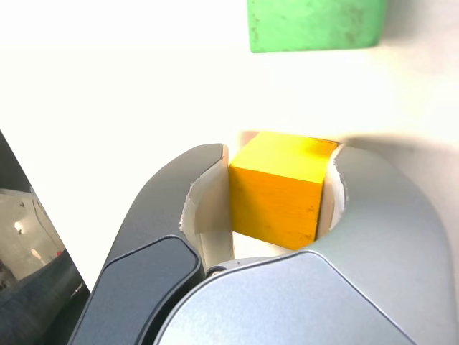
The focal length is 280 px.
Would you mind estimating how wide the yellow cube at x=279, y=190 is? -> Around 0.036m, I'd say.
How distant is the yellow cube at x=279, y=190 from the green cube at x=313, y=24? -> My estimate is 0.055m.
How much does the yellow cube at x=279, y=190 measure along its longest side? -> 0.050m or so.
